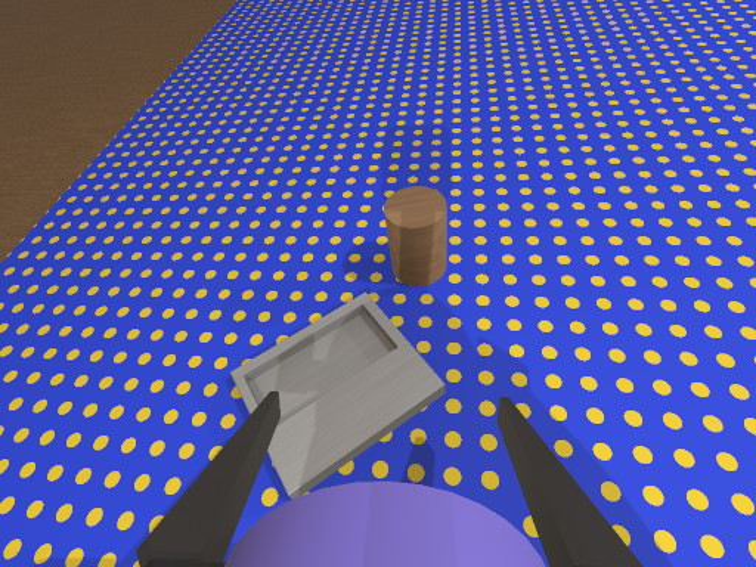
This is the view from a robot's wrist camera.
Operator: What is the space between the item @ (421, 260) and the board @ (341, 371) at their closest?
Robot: 26 mm
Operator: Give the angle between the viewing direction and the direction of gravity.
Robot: 40°
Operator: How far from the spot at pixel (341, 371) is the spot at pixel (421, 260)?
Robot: 79 mm
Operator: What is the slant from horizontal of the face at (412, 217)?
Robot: 0°
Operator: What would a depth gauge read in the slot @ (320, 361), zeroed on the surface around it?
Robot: 8 mm
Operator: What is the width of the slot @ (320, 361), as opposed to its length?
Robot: 37 mm
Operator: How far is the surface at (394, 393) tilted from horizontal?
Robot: 0°
